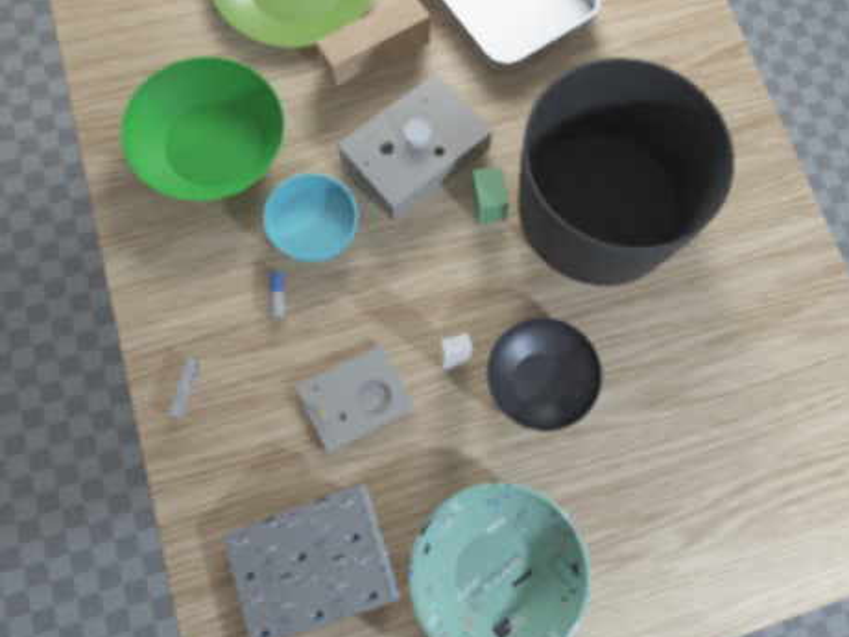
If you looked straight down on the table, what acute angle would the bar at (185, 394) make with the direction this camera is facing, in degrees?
14
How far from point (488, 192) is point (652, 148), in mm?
212
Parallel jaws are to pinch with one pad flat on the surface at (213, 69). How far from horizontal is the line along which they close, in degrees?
35
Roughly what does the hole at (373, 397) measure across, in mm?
39
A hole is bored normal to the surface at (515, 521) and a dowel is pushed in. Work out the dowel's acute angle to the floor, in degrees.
53
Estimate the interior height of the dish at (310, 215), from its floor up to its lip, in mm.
21
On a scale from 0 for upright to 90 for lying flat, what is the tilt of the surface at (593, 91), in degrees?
4
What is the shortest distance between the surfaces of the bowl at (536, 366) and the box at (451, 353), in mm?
19
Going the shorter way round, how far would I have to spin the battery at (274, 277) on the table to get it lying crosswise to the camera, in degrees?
87
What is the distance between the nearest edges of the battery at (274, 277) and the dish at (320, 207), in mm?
19
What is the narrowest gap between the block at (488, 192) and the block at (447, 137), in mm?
23
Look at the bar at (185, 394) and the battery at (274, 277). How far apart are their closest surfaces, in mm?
87
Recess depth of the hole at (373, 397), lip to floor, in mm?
6
